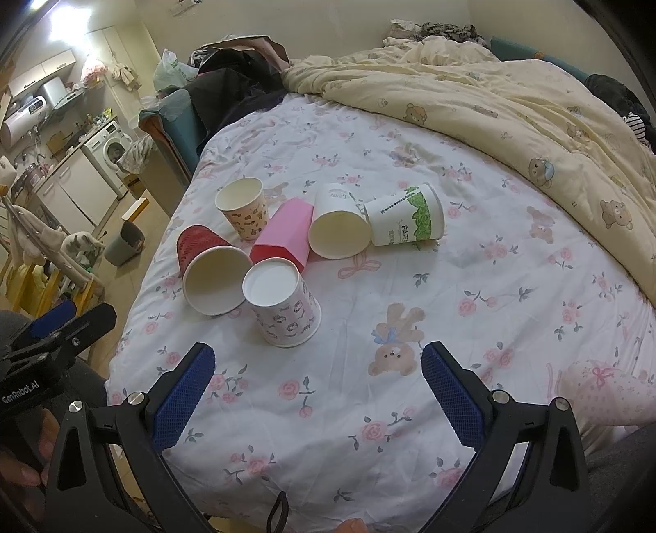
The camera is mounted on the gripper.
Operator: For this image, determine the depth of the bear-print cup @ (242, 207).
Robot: Close to 0.297 m.
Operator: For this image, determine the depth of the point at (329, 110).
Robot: Close to 0.582 m.
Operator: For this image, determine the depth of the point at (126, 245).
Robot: Close to 1.151 m.
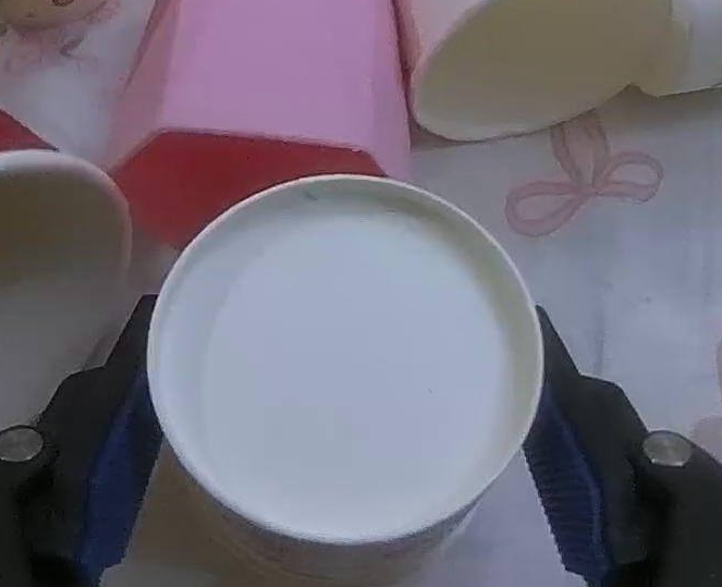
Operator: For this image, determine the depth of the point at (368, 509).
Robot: Close to 0.082 m.
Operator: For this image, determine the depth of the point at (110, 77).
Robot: Close to 0.171 m.
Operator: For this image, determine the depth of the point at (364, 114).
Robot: Close to 0.116 m.
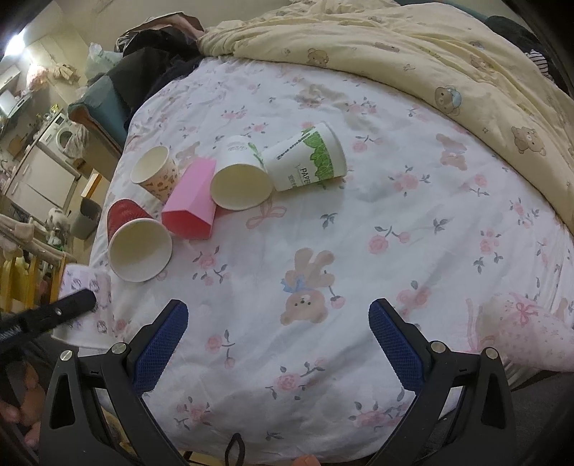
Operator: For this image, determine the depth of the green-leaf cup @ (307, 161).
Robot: Close to 0.215 m.
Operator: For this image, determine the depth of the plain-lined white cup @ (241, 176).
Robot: Close to 0.226 m.
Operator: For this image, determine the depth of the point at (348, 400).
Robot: Close to 0.141 m.
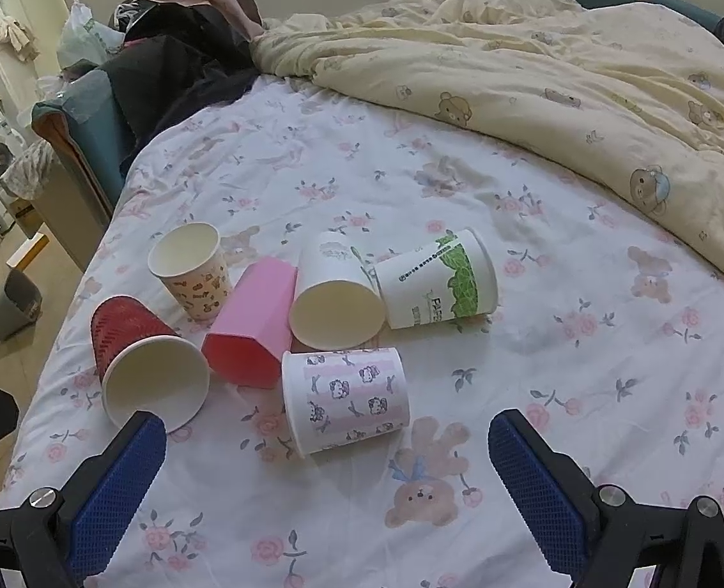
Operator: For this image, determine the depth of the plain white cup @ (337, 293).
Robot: Close to 0.272 m.
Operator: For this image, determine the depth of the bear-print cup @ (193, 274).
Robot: Close to 0.299 m.
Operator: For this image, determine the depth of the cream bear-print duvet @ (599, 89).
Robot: Close to 0.435 m.
